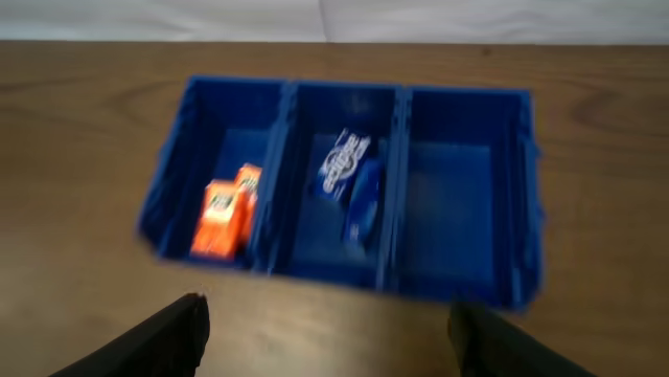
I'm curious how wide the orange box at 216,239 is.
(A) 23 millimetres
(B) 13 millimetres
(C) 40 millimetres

C

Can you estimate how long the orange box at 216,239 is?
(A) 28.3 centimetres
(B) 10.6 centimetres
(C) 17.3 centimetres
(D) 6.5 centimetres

D

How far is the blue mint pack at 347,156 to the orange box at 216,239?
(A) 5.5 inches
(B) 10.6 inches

A

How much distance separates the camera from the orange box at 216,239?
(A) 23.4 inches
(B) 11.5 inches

B

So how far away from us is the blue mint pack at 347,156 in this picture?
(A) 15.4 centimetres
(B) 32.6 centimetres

B

